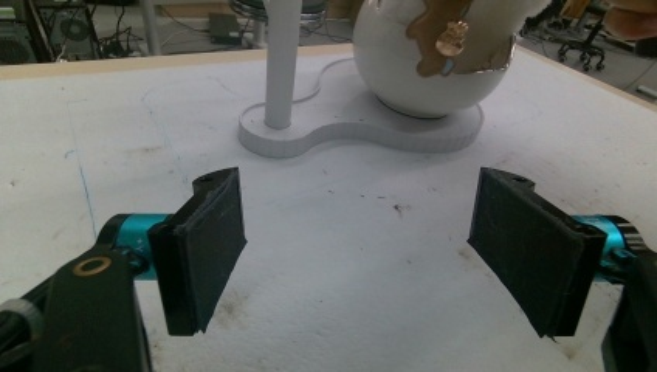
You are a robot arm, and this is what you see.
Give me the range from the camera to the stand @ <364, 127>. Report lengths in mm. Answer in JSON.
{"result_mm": 286}

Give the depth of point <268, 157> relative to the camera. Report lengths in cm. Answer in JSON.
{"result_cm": 25.3}

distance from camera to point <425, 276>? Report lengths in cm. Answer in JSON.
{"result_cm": 19.5}

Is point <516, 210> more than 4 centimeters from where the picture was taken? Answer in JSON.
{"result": true}

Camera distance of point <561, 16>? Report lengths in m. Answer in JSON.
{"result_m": 3.246}

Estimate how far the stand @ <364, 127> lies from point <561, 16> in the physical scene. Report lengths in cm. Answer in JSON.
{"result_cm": 404.1}

